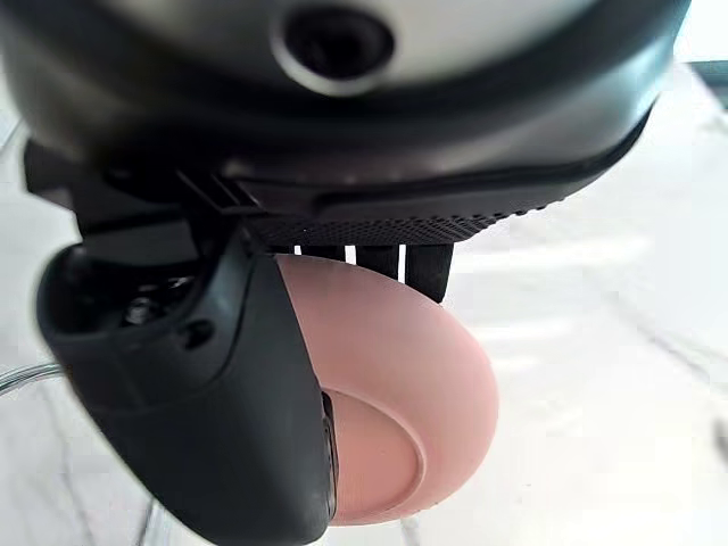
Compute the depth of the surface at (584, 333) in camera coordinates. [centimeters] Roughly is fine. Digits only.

44

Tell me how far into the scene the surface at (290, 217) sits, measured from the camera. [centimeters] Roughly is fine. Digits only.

7

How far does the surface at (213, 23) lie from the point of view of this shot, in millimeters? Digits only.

38

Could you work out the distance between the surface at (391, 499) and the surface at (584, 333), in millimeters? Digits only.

402

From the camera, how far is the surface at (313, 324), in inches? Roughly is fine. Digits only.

4

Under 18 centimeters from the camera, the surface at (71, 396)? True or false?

false

